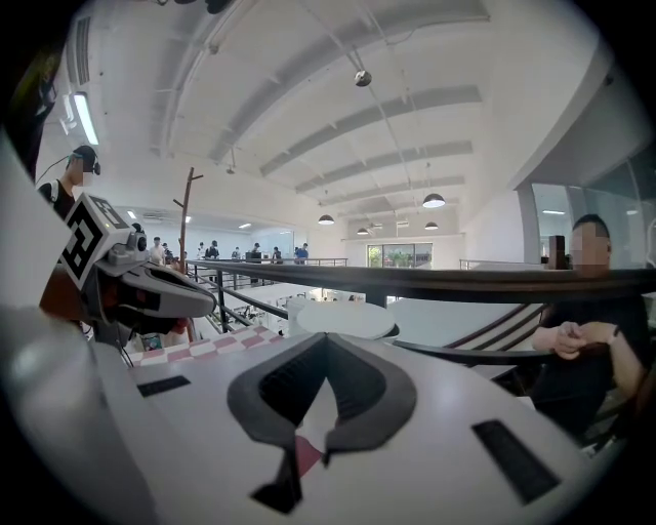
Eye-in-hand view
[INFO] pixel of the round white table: 343,319
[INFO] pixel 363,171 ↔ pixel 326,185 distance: 135 cm
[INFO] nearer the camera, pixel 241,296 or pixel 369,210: Pixel 241,296
